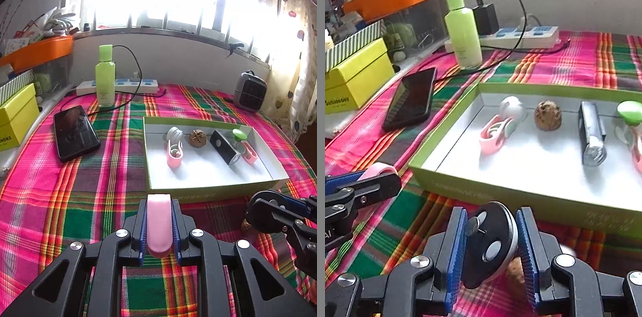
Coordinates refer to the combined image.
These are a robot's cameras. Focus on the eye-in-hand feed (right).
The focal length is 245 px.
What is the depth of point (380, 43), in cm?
46.1
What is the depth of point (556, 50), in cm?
41.2
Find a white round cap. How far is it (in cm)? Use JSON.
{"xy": [512, 107], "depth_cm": 26.0}
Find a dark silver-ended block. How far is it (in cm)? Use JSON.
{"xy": [591, 133], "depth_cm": 19.8}
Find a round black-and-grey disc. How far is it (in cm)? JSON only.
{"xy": [490, 248], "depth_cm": 10.2}
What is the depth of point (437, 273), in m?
0.07
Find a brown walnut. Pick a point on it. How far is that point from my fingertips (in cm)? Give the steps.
Where the fingertips would meet: at (490, 221), depth ≈ 12.9 cm
Brown walnut: at (547, 113), depth ≈ 23.8 cm
Forward = object depth - fingertip depth = 23.8 - 12.9 = 10.9 cm
Right of the fingertips ≈ 5.8 cm
Down from the fingertips ≈ -7.7 cm
Total distance = √(forward² + right² + down²) = √(10.9² + 5.8² + (-7.7)²) = 14.6 cm
